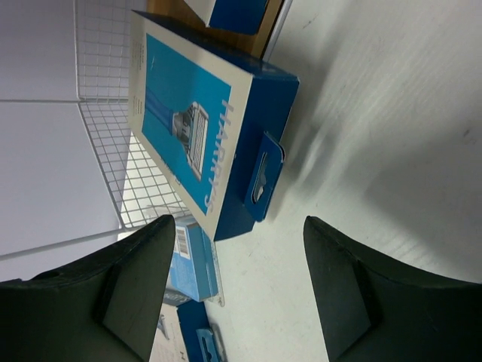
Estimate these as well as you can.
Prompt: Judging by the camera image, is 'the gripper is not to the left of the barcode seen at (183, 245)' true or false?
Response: true

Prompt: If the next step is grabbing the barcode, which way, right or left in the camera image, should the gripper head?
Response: left

